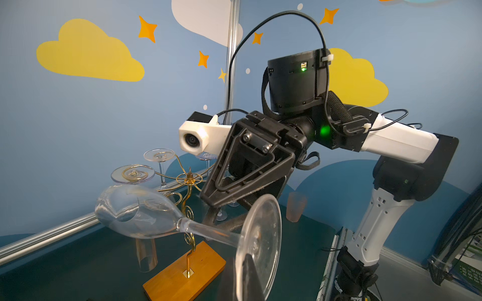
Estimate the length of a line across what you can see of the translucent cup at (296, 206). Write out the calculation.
Physical size ≈ 13.1 cm
Edges: (294, 222), (298, 192)
Apparent size = √((298 - 294)² + (222 - 192)²) = 30 px
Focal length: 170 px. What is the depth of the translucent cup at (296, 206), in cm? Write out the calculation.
Distance = focal length · physical size / apparent size = 170 · 13.1 / 30 = 74.2 cm
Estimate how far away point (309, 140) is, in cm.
22.3
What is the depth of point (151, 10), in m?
0.533
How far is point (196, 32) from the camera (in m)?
0.673
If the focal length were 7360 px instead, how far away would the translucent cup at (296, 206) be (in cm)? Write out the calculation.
Distance = focal length · physical size / apparent size = 7360 · 13.1 / 30 = 3213.9 cm
